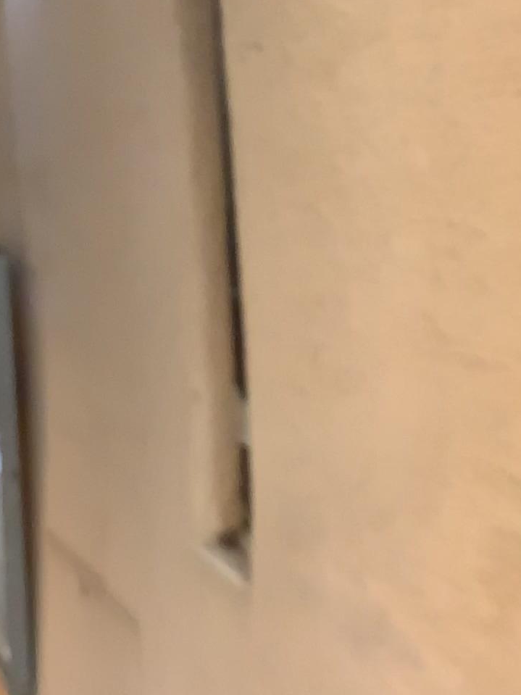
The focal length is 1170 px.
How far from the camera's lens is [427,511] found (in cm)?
93

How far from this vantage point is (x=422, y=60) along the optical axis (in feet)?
2.88

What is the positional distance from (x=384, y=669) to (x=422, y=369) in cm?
27

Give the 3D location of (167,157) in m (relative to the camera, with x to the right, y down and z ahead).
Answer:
(-0.12, -0.24, 1.48)

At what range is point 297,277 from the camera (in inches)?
44.4

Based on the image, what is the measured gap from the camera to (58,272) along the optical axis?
2100 millimetres

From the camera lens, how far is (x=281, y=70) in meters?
1.11

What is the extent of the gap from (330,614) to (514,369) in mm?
392

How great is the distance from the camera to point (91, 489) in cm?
196

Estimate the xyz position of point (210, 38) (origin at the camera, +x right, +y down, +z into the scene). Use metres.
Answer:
(-0.06, -0.38, 1.40)

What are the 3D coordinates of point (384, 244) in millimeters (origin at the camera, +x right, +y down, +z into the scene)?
(101, -84, 961)

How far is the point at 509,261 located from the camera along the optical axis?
797 mm

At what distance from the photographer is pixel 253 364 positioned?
1266 millimetres

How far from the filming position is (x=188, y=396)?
149cm
